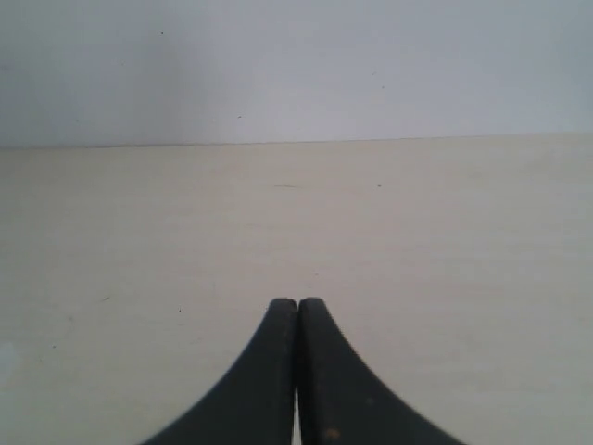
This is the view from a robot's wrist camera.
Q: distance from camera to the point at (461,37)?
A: The depth is 603 millimeters.
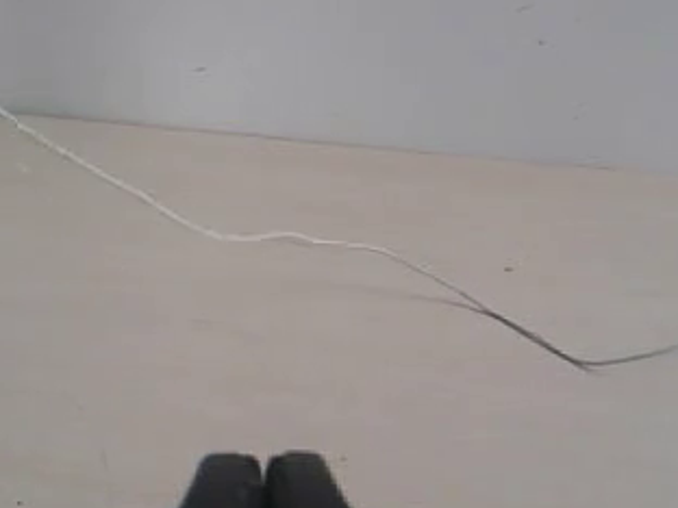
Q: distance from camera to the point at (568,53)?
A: The depth is 662 millimeters.
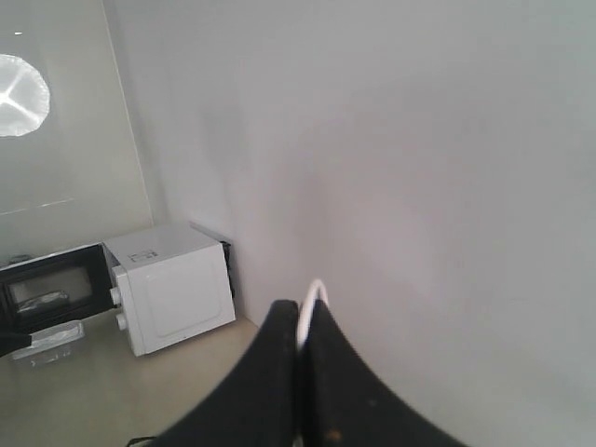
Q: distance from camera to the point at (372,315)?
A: The depth is 832 millimeters.
